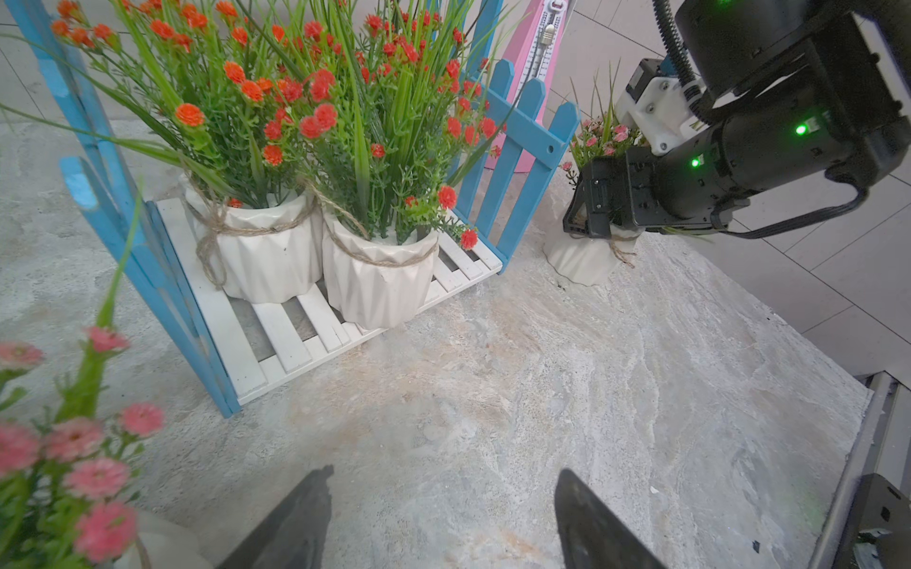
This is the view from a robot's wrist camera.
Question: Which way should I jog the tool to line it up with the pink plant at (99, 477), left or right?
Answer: Left for the pink plant at (99, 477).

